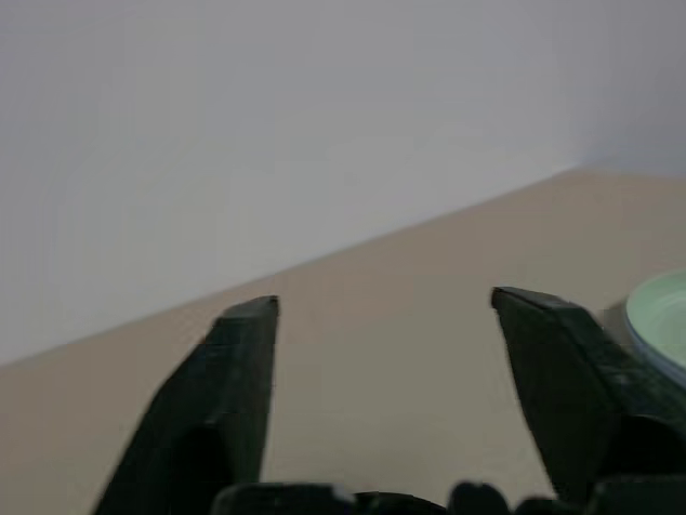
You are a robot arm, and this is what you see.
Q: How far does the camera sit from point 228,273?
A: 0.581 metres
Q: Distance of point 122,157 relative to point 175,274?
A: 0.154 metres
Q: Do you think point 122,157 or point 249,285 is closer to the camera?
A: point 122,157
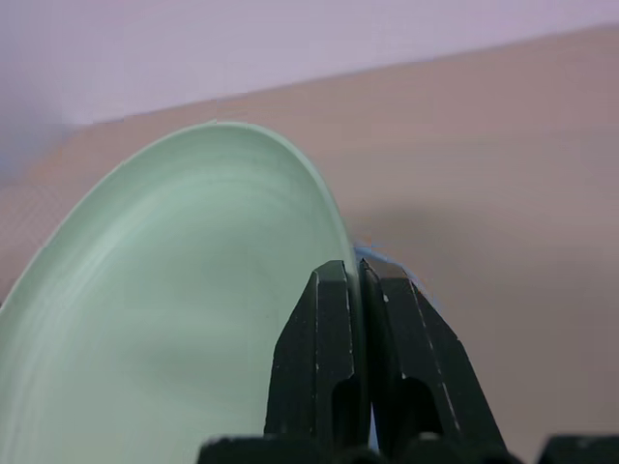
Q: How far does the camera sit from point 197,266?
A: 0.161 metres
Q: Distance of point 132,408 relative to point 197,266?
A: 0.061 metres
Q: Do you think point 229,337 or point 40,263 is closer to the camera?
A: point 229,337
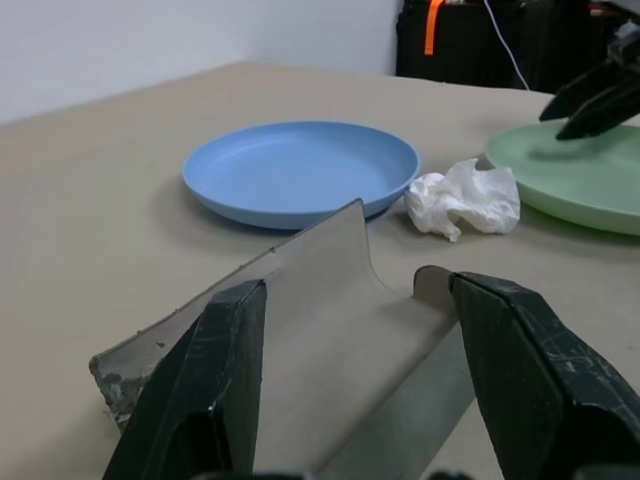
Q: How far does the camera sit from point 258,292?
A: 0.103 metres
Q: Distance of point 198,193 relative to point 386,223?
A: 0.141 metres
Q: Do you think point 386,223 or point 157,192 is closer to the camera?
A: point 386,223
